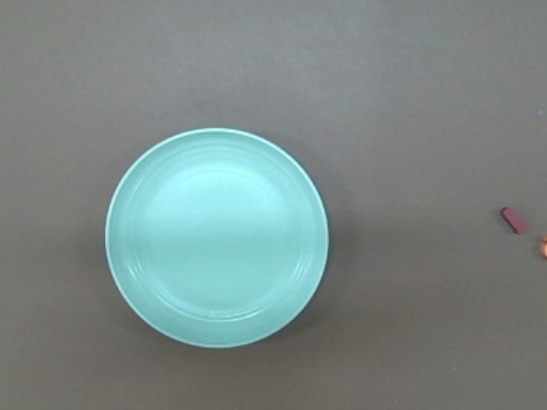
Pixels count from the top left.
### Give the depth of the point at (25,288) relative to the camera.
544 mm

### Camera-to-point at (374,169) range?
540 mm

### depth from camera for the point at (398,198)
543 mm

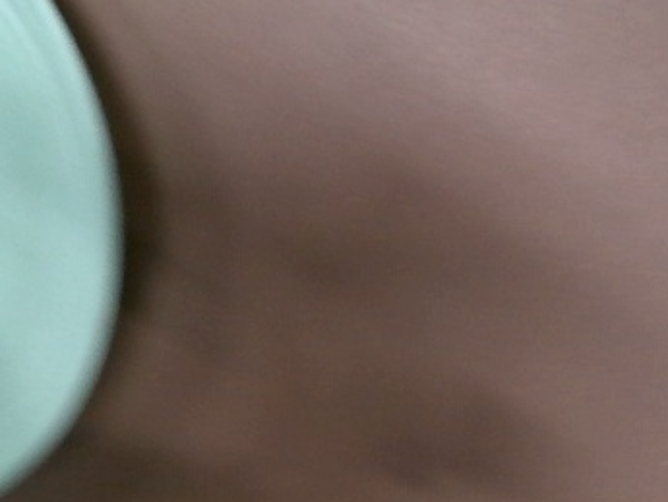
### Give the depth of the point at (196,204) relative to the camera.
209 mm

### Camera-to-point at (252,471) range?
225 mm

### depth from camera for the point at (310,421)
220 mm

